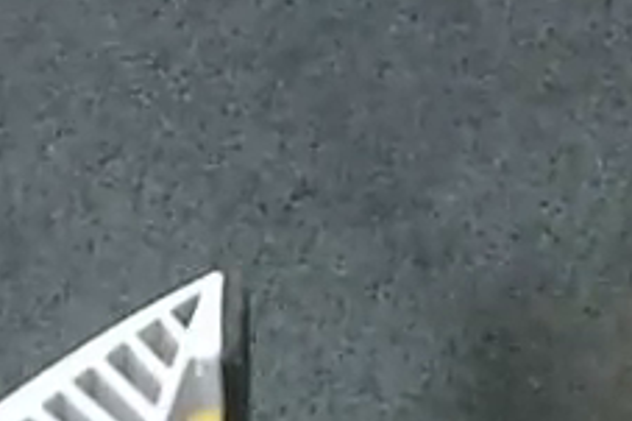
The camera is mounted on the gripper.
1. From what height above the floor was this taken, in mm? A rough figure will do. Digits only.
161
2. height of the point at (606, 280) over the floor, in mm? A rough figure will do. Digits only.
0
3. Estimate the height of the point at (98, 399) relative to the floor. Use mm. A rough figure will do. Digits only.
52
